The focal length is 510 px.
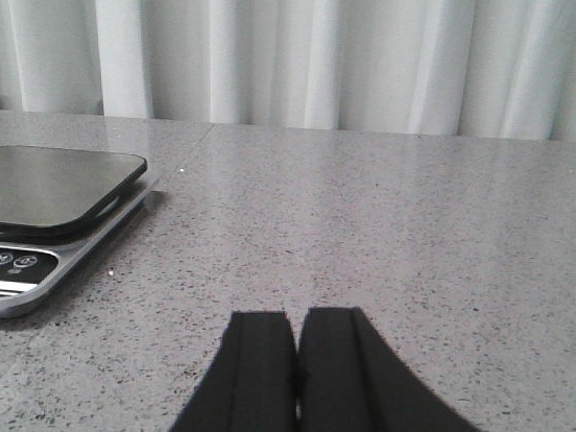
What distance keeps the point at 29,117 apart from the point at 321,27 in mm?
400

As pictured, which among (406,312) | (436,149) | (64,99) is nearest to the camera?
(406,312)

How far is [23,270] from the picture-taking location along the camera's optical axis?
0.930ft

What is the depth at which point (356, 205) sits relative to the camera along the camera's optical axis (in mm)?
448

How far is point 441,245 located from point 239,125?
0.388 m

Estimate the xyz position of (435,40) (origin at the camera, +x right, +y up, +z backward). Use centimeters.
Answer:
(18.6, 22.1, -64.9)

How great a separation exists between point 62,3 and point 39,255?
50.5 centimetres

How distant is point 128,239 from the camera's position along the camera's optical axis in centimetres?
37.0

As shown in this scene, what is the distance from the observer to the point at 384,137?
66.9 cm

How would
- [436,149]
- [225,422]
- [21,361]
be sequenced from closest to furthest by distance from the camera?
[225,422]
[21,361]
[436,149]

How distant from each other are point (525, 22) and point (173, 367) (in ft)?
2.012

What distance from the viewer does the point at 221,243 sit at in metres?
0.371

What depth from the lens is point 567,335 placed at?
0.945ft

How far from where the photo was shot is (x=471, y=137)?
0.686m

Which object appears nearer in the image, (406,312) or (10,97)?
(406,312)

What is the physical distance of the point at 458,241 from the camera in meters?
0.389

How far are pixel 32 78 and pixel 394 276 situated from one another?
590 millimetres

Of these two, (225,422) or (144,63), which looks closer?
(225,422)

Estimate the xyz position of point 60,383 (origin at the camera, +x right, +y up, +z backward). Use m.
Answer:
(-0.104, -0.076, -0.237)

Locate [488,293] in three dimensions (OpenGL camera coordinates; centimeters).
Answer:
(12.5, -4.8, -32.4)

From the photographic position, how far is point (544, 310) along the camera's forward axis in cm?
30.9

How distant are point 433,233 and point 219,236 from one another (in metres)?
0.165
